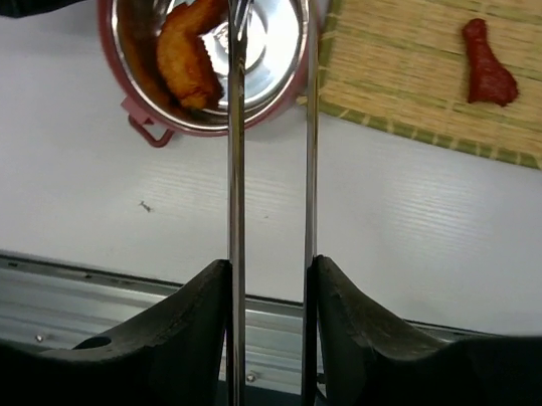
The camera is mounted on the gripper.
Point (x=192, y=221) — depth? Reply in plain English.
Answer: The scene depth at point (x=192, y=221) is 14.5 in.
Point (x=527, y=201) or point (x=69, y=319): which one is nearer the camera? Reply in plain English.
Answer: From the camera's viewpoint, the closer of point (x=527, y=201) and point (x=69, y=319) is point (x=527, y=201).
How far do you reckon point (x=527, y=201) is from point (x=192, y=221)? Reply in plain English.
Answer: Going straight from point (x=527, y=201) to point (x=192, y=221) covers 11.1 in.
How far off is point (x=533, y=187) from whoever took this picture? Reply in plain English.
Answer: Point (x=533, y=187) is at a depth of 11.8 in.
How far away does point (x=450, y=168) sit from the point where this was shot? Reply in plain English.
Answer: Point (x=450, y=168) appears at a camera distance of 12.2 in.
